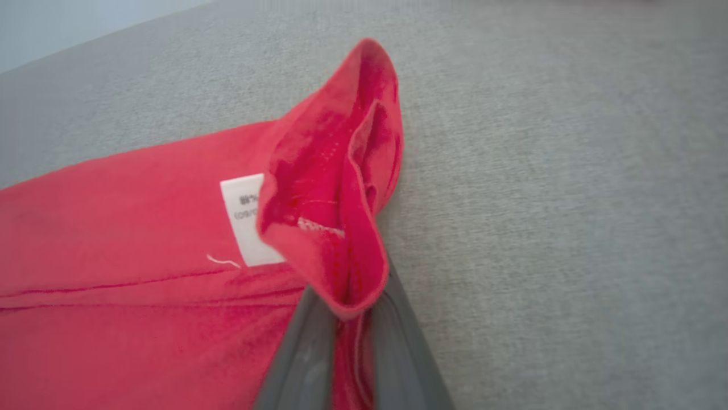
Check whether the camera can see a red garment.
Yes.
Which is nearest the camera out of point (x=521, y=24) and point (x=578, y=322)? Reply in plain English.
point (x=578, y=322)
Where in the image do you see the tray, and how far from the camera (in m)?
No tray in view, so I can't say.
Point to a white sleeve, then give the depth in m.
I can't see the white sleeve here.
